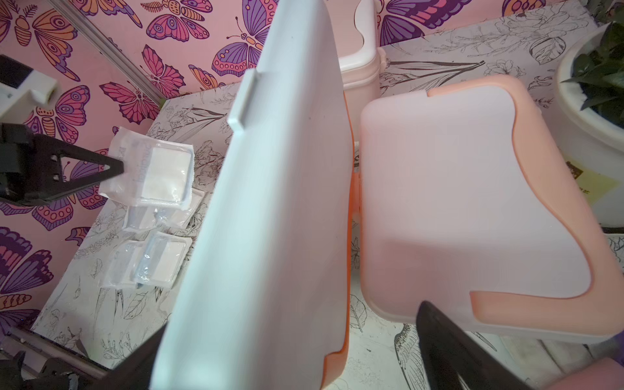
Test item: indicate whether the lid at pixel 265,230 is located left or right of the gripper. left
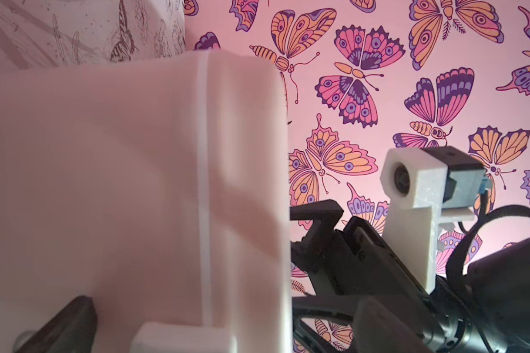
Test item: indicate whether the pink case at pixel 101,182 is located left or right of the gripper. left
